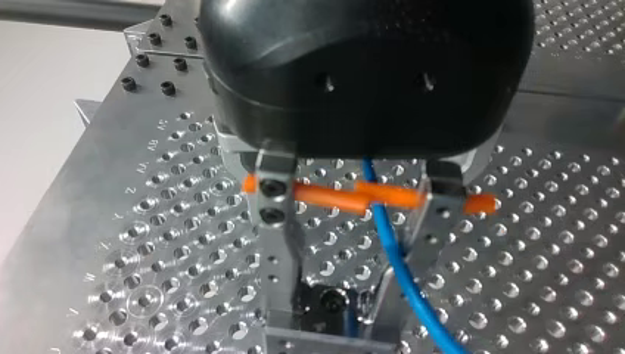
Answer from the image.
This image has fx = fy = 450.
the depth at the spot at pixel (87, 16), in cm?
45.6 cm
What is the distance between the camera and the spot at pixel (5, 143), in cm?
32.4 cm
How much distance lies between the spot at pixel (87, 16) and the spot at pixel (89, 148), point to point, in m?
0.236 m
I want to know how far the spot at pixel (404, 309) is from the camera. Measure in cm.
9.0 cm
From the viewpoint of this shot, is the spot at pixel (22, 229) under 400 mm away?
Yes
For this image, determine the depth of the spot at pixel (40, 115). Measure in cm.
34.8 cm
